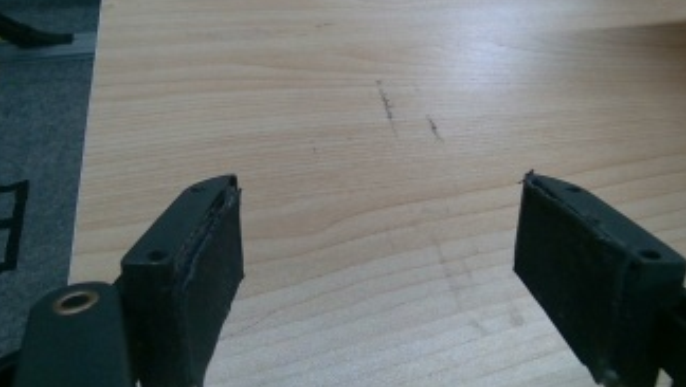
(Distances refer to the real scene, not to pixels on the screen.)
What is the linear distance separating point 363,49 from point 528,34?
111mm

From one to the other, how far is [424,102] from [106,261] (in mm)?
174

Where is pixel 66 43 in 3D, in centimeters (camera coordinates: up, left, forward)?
(37.1, 68.2, 110.0)

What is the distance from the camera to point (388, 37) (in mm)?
283

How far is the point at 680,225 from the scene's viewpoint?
21.8 centimetres

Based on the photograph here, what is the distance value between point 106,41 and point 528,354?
268mm

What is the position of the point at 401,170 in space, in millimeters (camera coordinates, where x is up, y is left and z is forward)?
(11, -28, 223)

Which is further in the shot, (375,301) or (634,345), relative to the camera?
(375,301)

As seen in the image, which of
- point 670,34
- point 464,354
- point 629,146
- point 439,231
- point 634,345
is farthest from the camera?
point 670,34

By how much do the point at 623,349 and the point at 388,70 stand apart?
213mm

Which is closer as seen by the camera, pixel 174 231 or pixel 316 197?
pixel 174 231

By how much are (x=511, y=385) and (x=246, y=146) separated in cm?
15.2

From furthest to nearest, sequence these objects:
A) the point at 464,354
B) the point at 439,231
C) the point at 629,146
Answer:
the point at 629,146 → the point at 439,231 → the point at 464,354

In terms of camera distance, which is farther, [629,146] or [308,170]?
[629,146]

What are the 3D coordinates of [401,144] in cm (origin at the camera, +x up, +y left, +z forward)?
(2.5, -2.9, 23.2)

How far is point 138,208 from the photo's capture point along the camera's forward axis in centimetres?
19.9

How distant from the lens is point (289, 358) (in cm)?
16.8

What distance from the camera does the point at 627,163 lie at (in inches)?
9.38

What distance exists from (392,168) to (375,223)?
0.108 feet

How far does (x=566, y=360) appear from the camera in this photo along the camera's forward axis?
176 millimetres

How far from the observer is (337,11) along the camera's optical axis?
29.3cm

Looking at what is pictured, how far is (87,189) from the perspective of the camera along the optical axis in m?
0.203

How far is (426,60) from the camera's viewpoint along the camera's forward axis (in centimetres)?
27.2
